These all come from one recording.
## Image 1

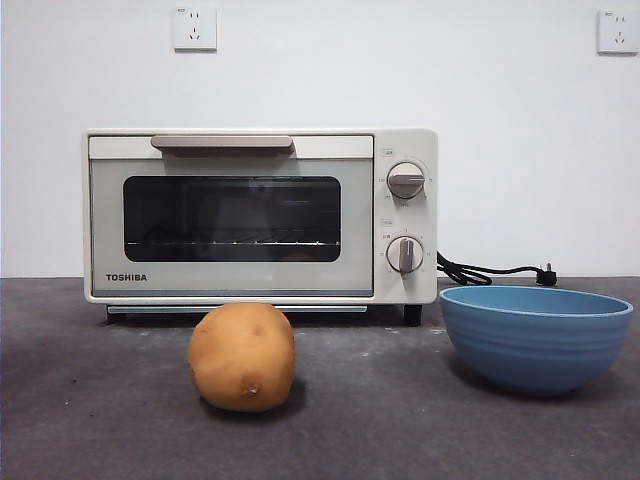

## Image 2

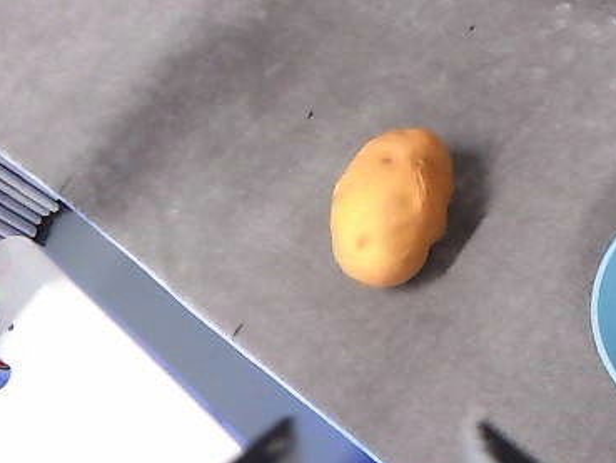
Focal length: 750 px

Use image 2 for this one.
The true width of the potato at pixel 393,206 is 0.07m.
